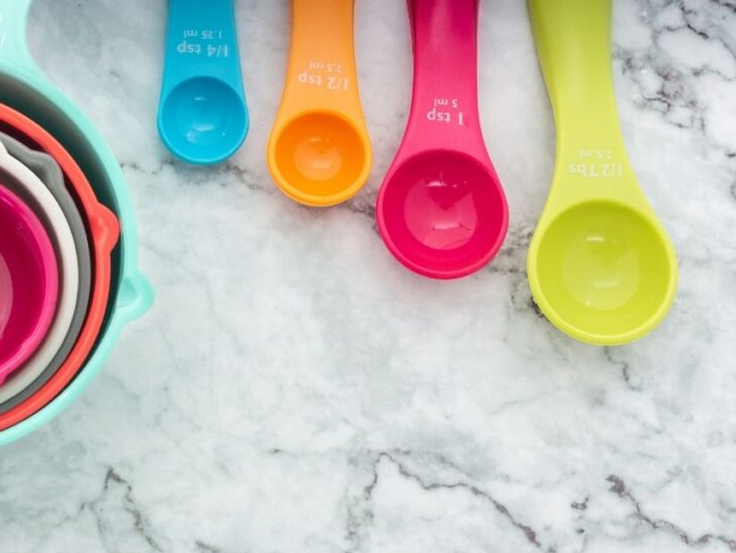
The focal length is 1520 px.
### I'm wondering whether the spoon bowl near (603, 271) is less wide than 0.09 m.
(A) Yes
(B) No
A

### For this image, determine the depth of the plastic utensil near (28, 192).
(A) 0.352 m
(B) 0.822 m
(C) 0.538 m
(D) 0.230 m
A

